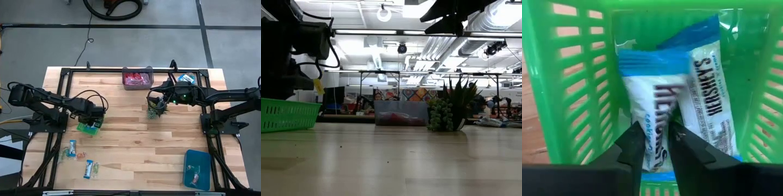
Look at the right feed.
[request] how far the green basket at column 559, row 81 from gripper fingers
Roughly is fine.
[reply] Around 7 centimetres
